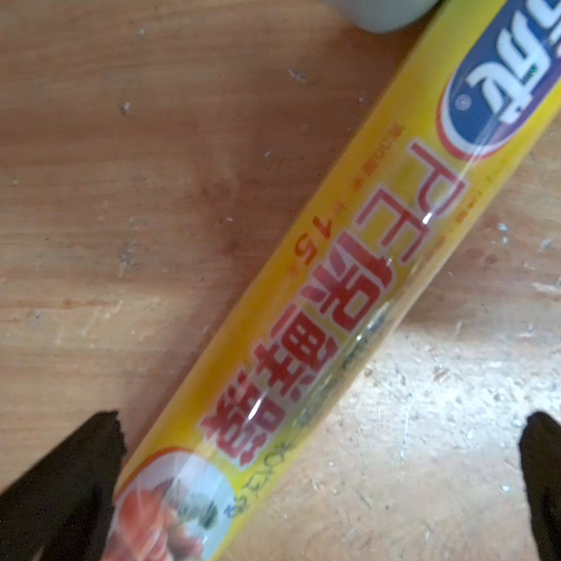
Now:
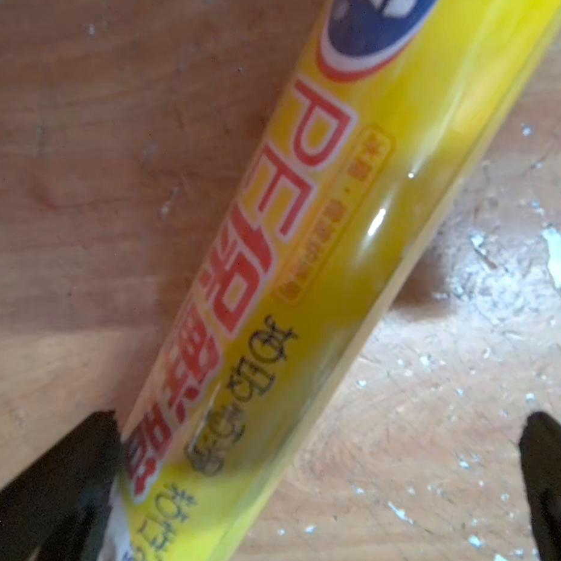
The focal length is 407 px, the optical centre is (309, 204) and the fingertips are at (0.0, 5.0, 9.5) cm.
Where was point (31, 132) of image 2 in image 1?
[268, 243]
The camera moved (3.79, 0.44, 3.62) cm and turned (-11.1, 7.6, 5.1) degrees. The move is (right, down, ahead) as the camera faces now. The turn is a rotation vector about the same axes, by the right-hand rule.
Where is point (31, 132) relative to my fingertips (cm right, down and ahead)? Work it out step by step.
In image 1: (268, 243)
Lens distortion: small
Without the rotation = (268, 243) rotated by (11.1, -7.6, -5.1) degrees = (213, 170)
Shift in x = 213 - 31 = 182 px
Pixels from centre = 213 - 309 = -96 px
Depth = (focal length * move right - pixels from centre * move ahead) / shift = (407 * 3.79 - (-96) * 3.62) / 182 = (1542.53 - (-347.52)) / 182 = 1890.05 / 182 = 10.4 cm
Right of the camera = (x - centre x) * depth / focal length = (31 - 309) * 10.4 / 407 = -7.1 cm
Down from the camera = (y - centre y) * depth / focal length = (132 - 204) * 10.4 / 407 = -1.8 cm
From the fingertips = (right, down, depth) - fingertips = (-7.1, -1.8, 10.4) - (0.0, 5.0, 9.5) = (-7.1, -6.8, 0.9) cm
Would the fingertips close on that exact spot? no
